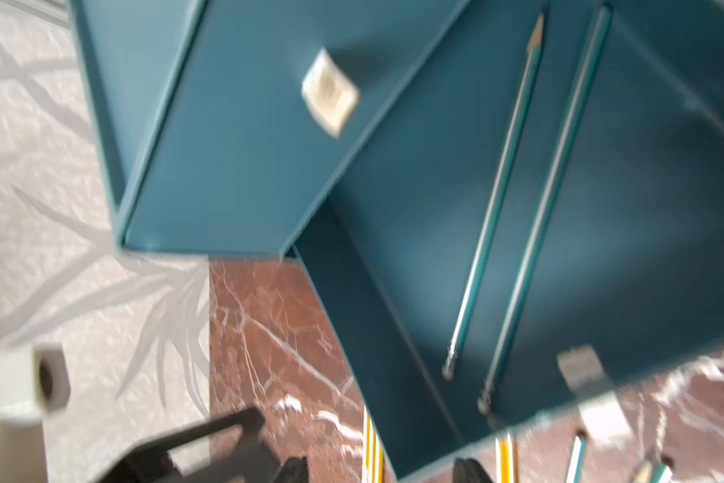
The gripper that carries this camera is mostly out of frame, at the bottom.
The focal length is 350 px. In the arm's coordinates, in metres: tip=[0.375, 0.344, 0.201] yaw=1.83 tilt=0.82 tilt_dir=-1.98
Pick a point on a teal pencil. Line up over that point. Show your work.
Teal pencil: pixel (535, 45)
Spot straight below the gripper: (522, 379)
Offset right in the picture: about 0.009 m
Offset up in the picture: about 0.157 m
Picture right, in the arm's axes = (cos(yaw), sin(yaw)) = (cos(1.83), sin(1.83)) = (-0.256, 0.967)
Picture up, in the arm's axes = (-sin(yaw), cos(yaw)) = (-0.967, -0.256)
Move = offset right * picture right + offset up * picture up = 0.009 * (-0.256, 0.967) + 0.157 * (-0.967, -0.256) = (-0.154, -0.031) m
Target = tip + move = (0.375, 0.344) + (-0.154, -0.031) = (0.221, 0.313) m
Distance to move = sqrt((-0.154)^2 + (-0.031)^2) = 0.157 m
Lined up already (within 0.02 m)? 0.157 >= 0.02, so no
